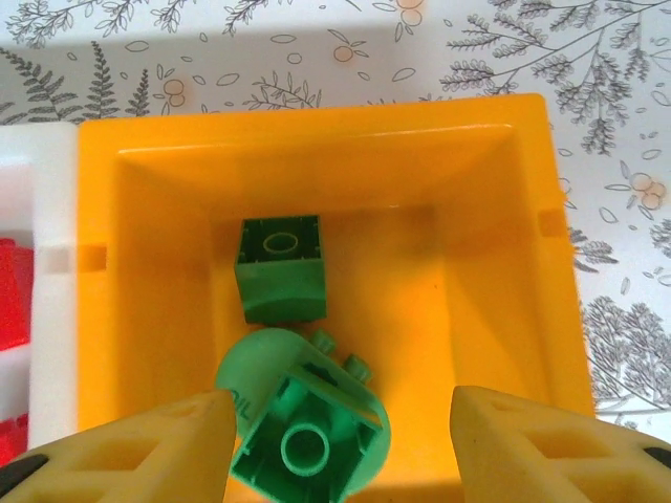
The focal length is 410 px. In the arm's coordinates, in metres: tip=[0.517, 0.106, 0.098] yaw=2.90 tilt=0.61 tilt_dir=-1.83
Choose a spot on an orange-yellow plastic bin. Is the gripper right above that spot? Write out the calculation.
Orange-yellow plastic bin: pixel (503, 210)
Going straight down, the gripper lands at: (341, 389)
Error right in the image: about 0.046 m
Error up in the image: about 0.049 m
Image right, in the arm's axes = (cos(yaw), sin(yaw)) = (cos(2.90), sin(2.90)) = (-0.971, 0.239)
Image up, in the arm's axes = (-sin(yaw), cos(yaw)) = (-0.239, -0.971)
Move = error right * image right + error up * image up = 0.046 * (-0.971, 0.239) + 0.049 * (-0.239, -0.971) = (-0.056, -0.037) m
Goal = tip + move = (0.517, 0.106) + (-0.056, -0.037) = (0.461, 0.069) m
Length of the move = sqrt((-0.056)^2 + (-0.037)^2) = 0.067 m
Lined up (within 0.02 m)? 0.067 >= 0.02, so no
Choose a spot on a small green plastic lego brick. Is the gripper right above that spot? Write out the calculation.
Small green plastic lego brick: pixel (304, 430)
Going straight down, the gripper lands at: (341, 389)
Error right in the image: about -0.011 m
Error up in the image: about -0.011 m
Image right, in the arm's axes = (cos(yaw), sin(yaw)) = (cos(2.90), sin(2.90)) = (-0.971, 0.239)
Image up, in the arm's axes = (-sin(yaw), cos(yaw)) = (-0.239, -0.971)
Move = error right * image right + error up * image up = -0.011 * (-0.971, 0.239) + (-0.011) * (-0.239, -0.971) = (0.013, 0.008) m
Goal = tip + move = (0.517, 0.106) + (0.013, 0.008) = (0.530, 0.114) m
Length of the move = sqrt(0.013^2 + 0.008^2) = 0.015 m
Lined up (within 0.02 m)? 0.015 < 0.02, so yes
